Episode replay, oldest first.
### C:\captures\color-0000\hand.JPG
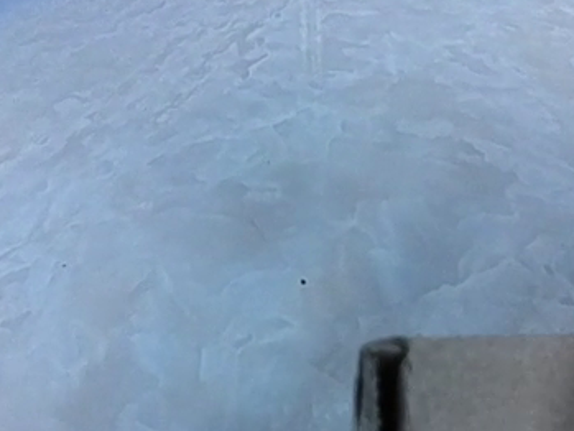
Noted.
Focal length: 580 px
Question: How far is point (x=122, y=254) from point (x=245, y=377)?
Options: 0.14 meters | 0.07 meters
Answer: 0.07 meters

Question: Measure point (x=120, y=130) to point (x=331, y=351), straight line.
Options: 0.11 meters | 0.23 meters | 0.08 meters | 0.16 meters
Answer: 0.16 meters

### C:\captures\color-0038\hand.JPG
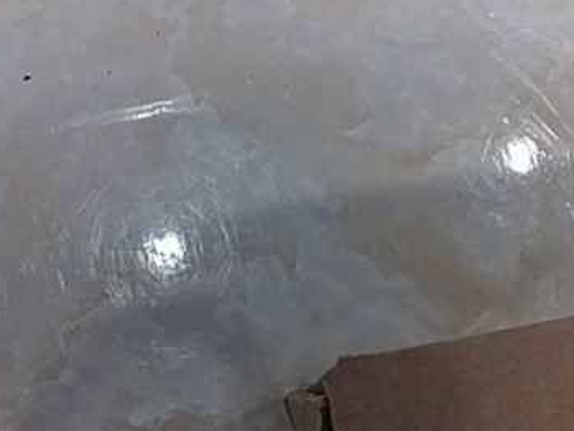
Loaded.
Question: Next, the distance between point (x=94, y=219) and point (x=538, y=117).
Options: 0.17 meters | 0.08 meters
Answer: 0.17 meters

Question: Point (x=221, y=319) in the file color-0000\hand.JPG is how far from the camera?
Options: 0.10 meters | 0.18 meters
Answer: 0.18 meters

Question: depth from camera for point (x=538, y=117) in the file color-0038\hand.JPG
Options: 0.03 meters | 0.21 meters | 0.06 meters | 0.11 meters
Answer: 0.21 meters

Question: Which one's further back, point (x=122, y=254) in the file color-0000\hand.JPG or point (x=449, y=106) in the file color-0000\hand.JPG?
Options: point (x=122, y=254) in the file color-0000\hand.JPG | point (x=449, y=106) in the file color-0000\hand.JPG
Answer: point (x=449, y=106) in the file color-0000\hand.JPG

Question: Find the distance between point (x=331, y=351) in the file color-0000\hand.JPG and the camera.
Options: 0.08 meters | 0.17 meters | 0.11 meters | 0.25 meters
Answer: 0.17 meters

